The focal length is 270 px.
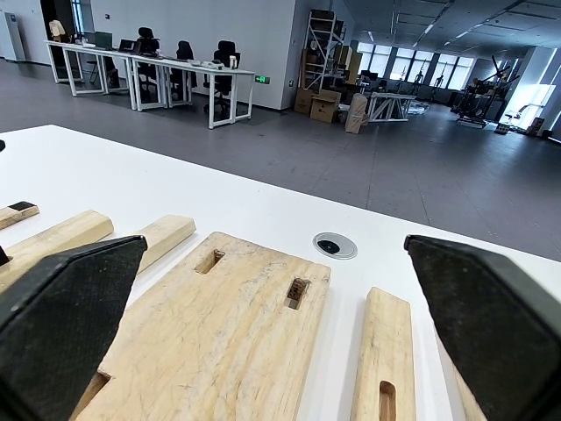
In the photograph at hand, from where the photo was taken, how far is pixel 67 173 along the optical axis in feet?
1.409

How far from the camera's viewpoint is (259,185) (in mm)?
485

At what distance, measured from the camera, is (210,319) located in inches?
8.00

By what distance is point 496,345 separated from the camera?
5.6 centimetres

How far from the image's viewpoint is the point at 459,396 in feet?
0.670

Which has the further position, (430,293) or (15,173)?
(15,173)

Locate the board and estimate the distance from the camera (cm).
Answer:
(209, 342), 18.7 cm

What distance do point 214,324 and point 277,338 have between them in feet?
0.159

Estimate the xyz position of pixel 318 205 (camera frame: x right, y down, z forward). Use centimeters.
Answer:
(6.8, -3.6, 44.6)

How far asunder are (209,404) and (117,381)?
0.057m

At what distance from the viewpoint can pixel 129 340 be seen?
0.180 m

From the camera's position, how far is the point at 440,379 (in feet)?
0.704

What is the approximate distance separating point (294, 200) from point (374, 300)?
9.53 inches

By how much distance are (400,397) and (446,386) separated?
0.214ft

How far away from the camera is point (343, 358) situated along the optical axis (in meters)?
0.219

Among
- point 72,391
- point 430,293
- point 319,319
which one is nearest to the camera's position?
point 72,391

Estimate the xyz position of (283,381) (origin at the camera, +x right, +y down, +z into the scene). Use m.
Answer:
(0.004, 0.099, 0.170)

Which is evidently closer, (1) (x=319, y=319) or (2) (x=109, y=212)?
(1) (x=319, y=319)
